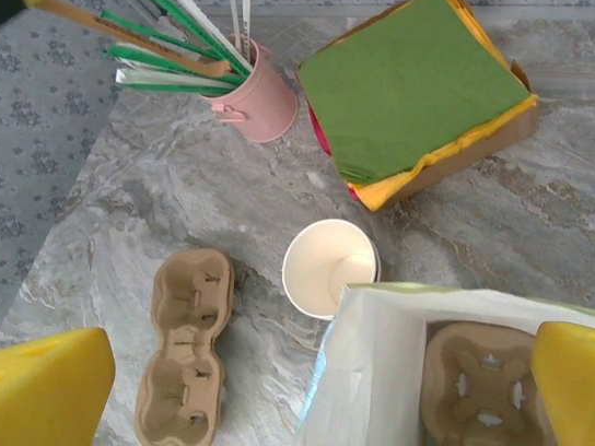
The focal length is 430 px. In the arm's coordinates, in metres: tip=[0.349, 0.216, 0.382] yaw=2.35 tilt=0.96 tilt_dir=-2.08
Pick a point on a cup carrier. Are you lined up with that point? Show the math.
Cup carrier: at (476, 382)
Spot straight below the gripper: (468, 383)
Error right in the image: about 0.006 m
Error up in the image: about 0.001 m
Image right, in the arm's axes = (cos(yaw), sin(yaw)) = (cos(2.35), sin(2.35)) = (-0.703, 0.711)
Image up, in the arm's axes = (-sin(yaw), cos(yaw)) = (-0.711, -0.703)
Move = error right * image right + error up * image up = 0.006 * (-0.703, 0.711) + 0.001 * (-0.711, -0.703) = (-0.005, 0.004) m
Target = tip + move = (0.349, 0.216) + (-0.005, 0.004) = (0.344, 0.220) m
Length of the move = sqrt((-0.005)^2 + 0.004^2) = 0.006 m
Lined up (within 0.02 m)? 0.006 < 0.02, so yes
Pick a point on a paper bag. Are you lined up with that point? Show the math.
Paper bag: at (366, 360)
Spot straight below the gripper: (468, 383)
Error right in the image: about -0.036 m
Error up in the image: about 0.009 m
Image right, in the arm's axes = (cos(yaw), sin(yaw)) = (cos(2.35), sin(2.35)) = (-0.703, 0.711)
Image up, in the arm's axes = (-sin(yaw), cos(yaw)) = (-0.711, -0.703)
Move = error right * image right + error up * image up = -0.036 * (-0.703, 0.711) + 0.009 * (-0.711, -0.703) = (0.019, -0.032) m
Target = tip + move = (0.349, 0.216) + (0.019, -0.032) = (0.368, 0.184) m
Length of the move = sqrt(0.019^2 + (-0.032)^2) = 0.037 m
Lined up (within 0.02 m)? 0.037 >= 0.02, so no
